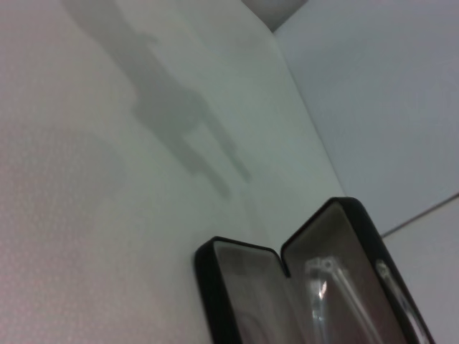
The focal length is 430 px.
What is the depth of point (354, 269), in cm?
21.6
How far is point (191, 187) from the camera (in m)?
0.279
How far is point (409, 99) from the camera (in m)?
0.499
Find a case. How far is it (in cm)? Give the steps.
Pixel: (333, 289)
Endpoints: (195, 270), (397, 270)
Span in the image = 397 - 195 = 202 px
Real span ≈ 10.1 cm
Depth = focal length * real span / span in the image = 430 * 10.1 / 202 = 21.5 cm
